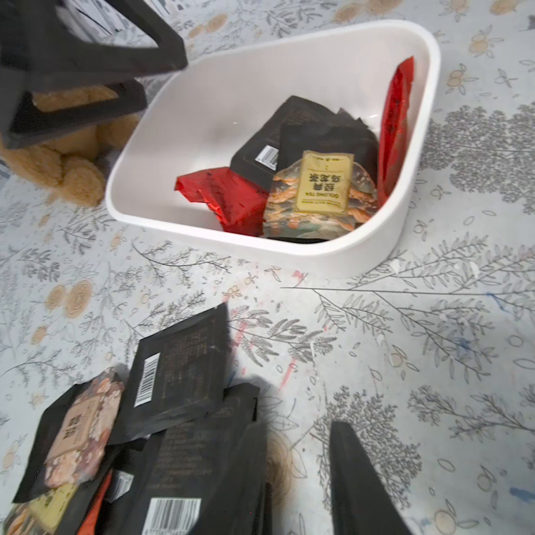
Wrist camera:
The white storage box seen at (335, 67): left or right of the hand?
For the white storage box seen at (335, 67), it's right.
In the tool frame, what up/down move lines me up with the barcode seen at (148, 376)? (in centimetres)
For the arm to point straight at the barcode seen at (148, 376), its up/down shift in gripper coordinates is 8.2 cm down.
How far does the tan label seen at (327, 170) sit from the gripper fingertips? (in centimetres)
Roughly 17.1 cm.
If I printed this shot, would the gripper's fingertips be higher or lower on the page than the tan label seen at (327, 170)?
In the shot, the gripper's fingertips appear lower than the tan label seen at (327, 170).
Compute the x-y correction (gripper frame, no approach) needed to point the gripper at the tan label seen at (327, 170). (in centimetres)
To line the gripper up with the tan label seen at (327, 170) in its own frame, it should move 1.9 cm to the right and 5.0 cm up.
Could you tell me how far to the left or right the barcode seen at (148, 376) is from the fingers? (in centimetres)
My estimate is 11.4 cm to the left.
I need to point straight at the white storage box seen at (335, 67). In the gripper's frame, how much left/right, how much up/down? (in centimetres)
The alignment correction needed for the white storage box seen at (335, 67) in the end effector's frame is 2.7 cm to the right and 11.3 cm up.
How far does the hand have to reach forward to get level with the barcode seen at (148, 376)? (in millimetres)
I'd say 105 mm.
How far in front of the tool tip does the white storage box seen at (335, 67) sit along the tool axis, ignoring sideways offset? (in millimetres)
Still 211 mm.
